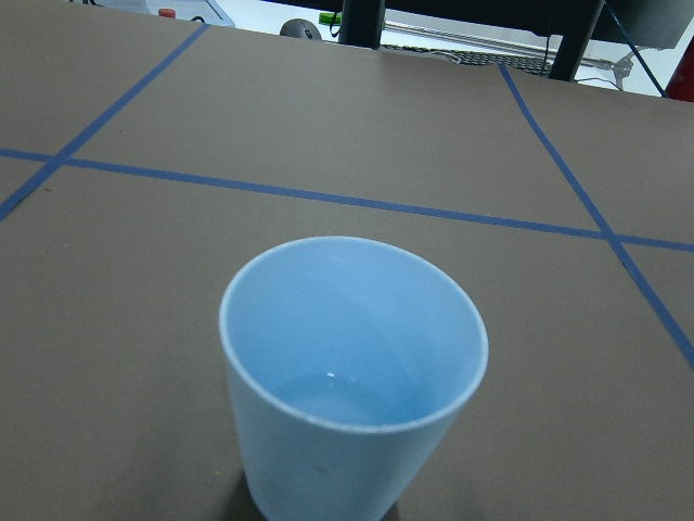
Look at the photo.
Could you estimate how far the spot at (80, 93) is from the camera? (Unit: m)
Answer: 0.435
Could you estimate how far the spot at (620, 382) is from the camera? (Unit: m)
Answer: 0.260
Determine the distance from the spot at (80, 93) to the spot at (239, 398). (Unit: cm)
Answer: 40.3
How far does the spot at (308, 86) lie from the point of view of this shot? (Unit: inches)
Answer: 20.7
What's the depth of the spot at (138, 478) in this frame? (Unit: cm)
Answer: 18.7
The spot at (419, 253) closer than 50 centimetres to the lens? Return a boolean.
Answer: true
